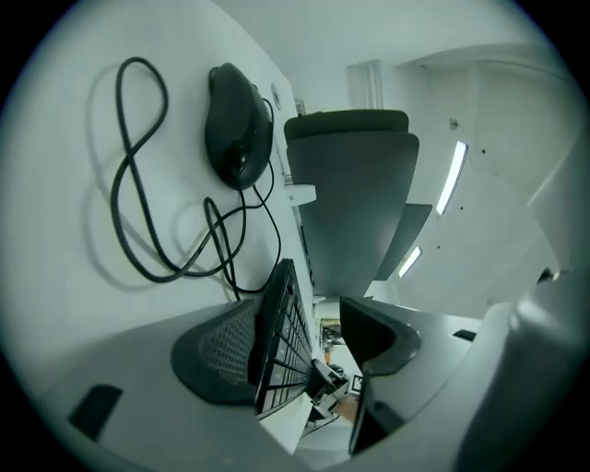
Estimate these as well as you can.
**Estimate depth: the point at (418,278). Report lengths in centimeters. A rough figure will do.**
I'd estimate 315 cm.

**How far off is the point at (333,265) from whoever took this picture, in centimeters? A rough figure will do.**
Its depth is about 44 cm.

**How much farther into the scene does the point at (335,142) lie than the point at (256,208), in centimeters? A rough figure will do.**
5 cm.

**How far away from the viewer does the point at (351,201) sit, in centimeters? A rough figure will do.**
Maybe 27 cm.

